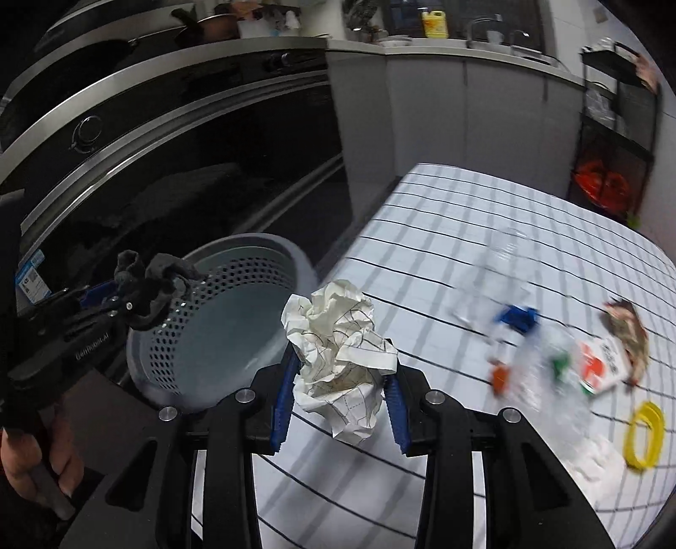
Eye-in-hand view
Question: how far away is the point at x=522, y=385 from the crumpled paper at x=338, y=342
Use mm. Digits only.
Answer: 152

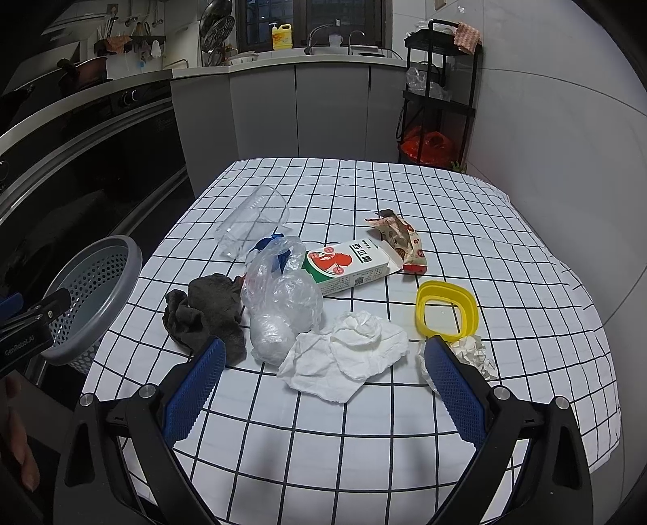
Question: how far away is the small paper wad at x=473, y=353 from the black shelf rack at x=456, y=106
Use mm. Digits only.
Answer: 900

